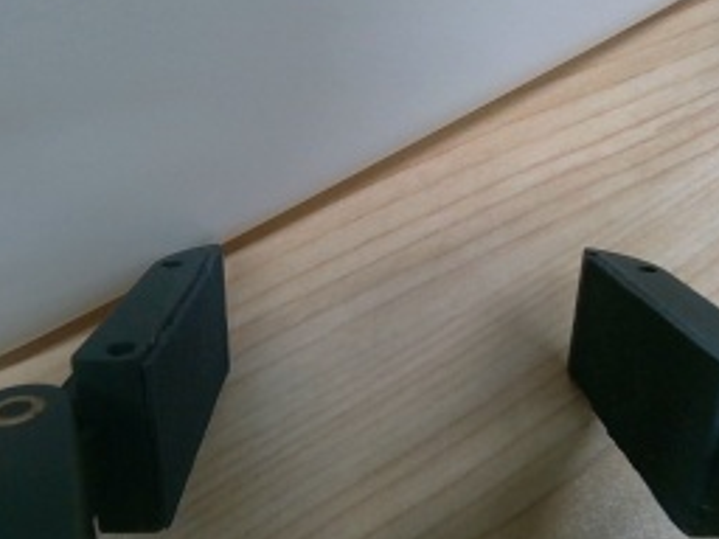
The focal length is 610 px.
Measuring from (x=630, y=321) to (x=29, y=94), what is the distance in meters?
0.080

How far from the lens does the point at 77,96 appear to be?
75mm

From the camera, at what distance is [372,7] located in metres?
0.089

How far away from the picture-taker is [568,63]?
5.66 inches

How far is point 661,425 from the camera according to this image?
7.4 centimetres

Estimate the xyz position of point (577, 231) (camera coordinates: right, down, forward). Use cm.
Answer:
(4.3, -0.8, 12.1)

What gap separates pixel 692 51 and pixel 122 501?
0.155 meters

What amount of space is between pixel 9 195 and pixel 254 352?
46 mm

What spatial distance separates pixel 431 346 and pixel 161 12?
6.8 cm

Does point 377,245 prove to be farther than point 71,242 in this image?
Yes

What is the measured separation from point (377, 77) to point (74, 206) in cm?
5.1

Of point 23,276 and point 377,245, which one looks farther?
point 377,245

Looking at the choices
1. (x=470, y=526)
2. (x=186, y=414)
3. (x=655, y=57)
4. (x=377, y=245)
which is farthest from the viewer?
(x=655, y=57)

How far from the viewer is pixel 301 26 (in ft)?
0.278

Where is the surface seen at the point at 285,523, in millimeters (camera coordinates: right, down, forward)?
(-11, 39, 93)

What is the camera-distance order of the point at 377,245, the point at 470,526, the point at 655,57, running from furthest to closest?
the point at 655,57
the point at 377,245
the point at 470,526

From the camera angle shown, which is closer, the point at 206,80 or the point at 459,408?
the point at 206,80

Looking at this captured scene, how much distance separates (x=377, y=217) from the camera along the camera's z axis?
0.397ft

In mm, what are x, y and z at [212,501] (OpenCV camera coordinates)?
(-23, 36, 94)

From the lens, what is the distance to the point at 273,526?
9.3cm

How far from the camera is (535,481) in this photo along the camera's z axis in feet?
0.320

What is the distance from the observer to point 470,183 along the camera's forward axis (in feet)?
0.413

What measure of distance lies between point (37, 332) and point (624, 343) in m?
0.090
